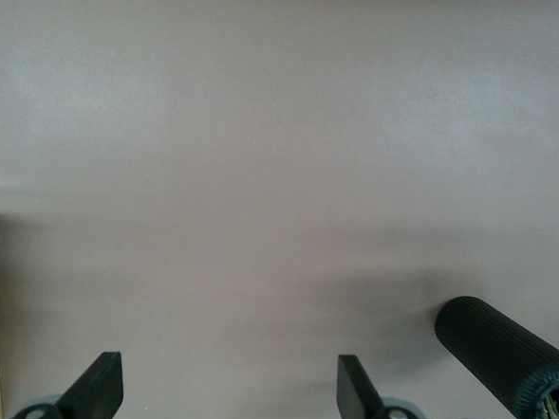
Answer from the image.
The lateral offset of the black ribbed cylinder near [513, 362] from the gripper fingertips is 12.4in right.
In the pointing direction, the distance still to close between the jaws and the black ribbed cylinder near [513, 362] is 9.8in.
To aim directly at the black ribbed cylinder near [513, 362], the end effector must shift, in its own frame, down.
